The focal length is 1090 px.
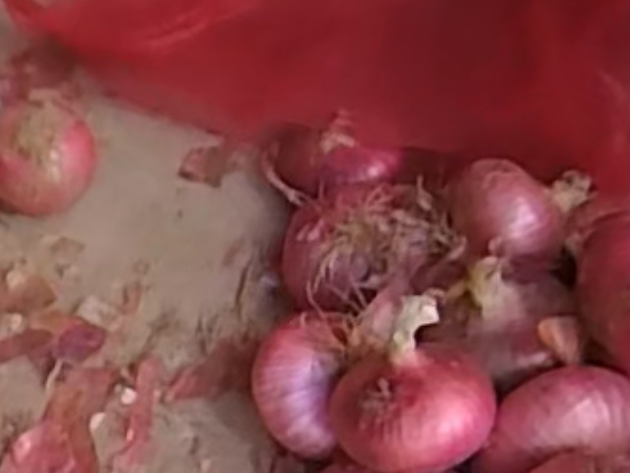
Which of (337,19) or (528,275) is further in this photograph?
(337,19)

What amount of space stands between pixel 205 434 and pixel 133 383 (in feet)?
0.172

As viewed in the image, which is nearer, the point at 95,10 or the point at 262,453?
the point at 262,453

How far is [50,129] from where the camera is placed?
70.0cm

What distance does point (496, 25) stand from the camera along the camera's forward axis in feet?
2.521

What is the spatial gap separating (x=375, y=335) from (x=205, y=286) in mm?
140

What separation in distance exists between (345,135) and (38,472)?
296 millimetres

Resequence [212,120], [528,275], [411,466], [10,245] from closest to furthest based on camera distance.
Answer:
[411,466] → [528,275] → [10,245] → [212,120]

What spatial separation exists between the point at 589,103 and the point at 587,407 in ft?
0.928

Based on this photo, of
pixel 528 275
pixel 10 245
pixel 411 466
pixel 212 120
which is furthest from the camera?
pixel 212 120

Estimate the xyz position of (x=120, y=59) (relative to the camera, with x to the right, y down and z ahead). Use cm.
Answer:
(-14.2, -13.0, 78.9)

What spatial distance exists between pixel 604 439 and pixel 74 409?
0.292m

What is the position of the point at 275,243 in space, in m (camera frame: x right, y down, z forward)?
(-0.027, 0.004, 0.722)

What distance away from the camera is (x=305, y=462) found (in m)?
0.610

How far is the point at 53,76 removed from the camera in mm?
814

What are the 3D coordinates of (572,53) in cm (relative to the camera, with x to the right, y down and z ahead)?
(16.9, -12.2, 77.8)

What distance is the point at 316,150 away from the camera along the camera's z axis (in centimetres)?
73.4

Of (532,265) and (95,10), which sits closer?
(532,265)

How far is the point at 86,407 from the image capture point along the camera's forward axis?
2.085ft

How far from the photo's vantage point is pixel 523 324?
0.607 metres

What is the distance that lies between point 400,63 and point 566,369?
281 millimetres

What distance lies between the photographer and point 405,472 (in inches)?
21.75

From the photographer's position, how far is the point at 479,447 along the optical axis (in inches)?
21.77
